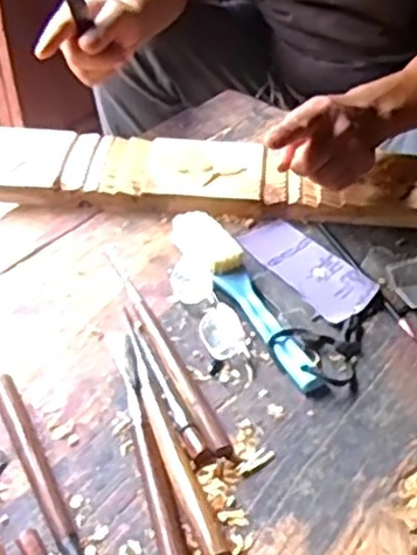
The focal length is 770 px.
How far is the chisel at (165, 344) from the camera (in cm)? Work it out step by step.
Edge pixels: (109, 250), (226, 457)
Actual size across the view ≈ 20.0 cm
Size in pixels = sqrt((226 - 109)^2 + (457 - 250)^2) = 238 px
Depth = focal length * actual size / size in pixels = 770 * 20.0 / 238 = 64.7 cm
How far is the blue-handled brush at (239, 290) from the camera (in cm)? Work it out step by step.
Edge pixels: (171, 230), (325, 385)
Actual size across the view ≈ 19.5 cm
Size in pixels = sqrt((325 - 171)^2 + (385 - 230)^2) = 218 px
Depth = focal length * actual size / size in pixels = 770 * 19.5 / 218 = 68.9 cm
